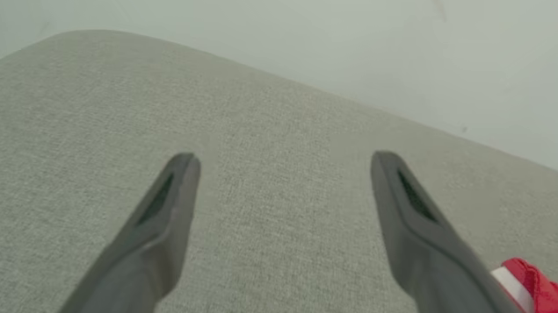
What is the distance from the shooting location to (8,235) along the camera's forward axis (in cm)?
20.7

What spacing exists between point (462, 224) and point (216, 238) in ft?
0.523

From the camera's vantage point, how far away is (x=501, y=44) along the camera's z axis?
1.804 ft

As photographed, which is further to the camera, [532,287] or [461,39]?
[461,39]

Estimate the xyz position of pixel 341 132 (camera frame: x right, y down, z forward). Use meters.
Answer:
(0.049, -0.020, 0.342)

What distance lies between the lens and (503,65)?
0.563m

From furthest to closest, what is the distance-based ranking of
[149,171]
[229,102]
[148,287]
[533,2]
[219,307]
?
[533,2]
[229,102]
[149,171]
[219,307]
[148,287]

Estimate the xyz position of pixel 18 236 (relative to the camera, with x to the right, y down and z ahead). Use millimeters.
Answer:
(-126, 38, 208)

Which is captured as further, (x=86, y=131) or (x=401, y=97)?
(x=401, y=97)

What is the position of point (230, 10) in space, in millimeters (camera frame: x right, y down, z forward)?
(-73, -217, 609)

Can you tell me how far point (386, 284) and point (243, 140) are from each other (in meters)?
0.133

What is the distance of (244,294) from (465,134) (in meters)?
0.517

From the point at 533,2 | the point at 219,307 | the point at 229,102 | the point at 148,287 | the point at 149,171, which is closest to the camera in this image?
the point at 148,287

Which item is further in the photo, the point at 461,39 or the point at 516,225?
the point at 461,39

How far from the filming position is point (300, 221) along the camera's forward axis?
0.255 m

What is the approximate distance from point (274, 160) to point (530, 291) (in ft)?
0.527

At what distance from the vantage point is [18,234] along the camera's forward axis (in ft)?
0.684

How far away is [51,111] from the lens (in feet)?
0.937

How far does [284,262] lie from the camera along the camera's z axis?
23.1 centimetres

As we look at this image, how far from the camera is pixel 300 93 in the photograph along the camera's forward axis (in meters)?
0.386

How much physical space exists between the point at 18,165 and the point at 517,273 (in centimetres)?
27.8

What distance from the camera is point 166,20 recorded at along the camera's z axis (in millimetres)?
631

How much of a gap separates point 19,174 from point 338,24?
18.37 inches
